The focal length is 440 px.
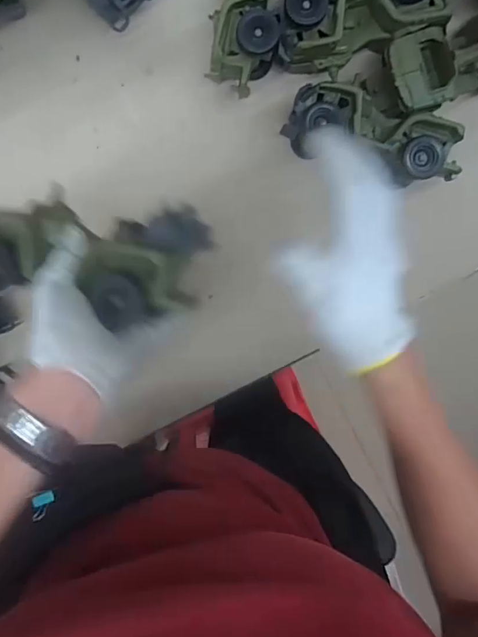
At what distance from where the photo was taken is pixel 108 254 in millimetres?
334

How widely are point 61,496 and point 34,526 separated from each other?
2.7 centimetres

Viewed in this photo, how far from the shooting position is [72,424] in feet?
0.975

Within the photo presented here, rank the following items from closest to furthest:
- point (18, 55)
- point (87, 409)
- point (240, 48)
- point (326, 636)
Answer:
point (326, 636)
point (87, 409)
point (240, 48)
point (18, 55)

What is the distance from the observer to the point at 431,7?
0.456 meters

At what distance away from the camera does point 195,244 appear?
0.351 metres

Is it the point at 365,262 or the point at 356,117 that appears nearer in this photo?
the point at 365,262

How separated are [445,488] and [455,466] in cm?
1.7

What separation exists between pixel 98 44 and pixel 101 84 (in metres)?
0.045

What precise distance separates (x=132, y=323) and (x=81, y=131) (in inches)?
12.84

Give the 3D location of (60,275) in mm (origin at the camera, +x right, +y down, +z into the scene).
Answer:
(-134, -33, 321)

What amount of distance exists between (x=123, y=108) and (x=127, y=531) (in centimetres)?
46.3

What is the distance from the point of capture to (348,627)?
0.221 m

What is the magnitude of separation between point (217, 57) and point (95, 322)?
320mm

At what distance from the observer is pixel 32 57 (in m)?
0.502

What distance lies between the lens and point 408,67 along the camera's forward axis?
18.18 inches

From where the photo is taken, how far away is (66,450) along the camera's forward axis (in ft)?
0.966

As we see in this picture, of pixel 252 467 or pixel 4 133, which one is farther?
pixel 4 133

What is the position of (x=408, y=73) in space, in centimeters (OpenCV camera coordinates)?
(17.8, -26.1, 46.2)

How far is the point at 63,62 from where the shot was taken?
50.5 cm

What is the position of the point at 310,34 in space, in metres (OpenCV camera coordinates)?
(0.076, -0.307, 0.461)

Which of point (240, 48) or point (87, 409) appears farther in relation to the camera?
point (240, 48)

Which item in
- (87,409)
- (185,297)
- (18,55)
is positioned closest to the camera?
(87,409)
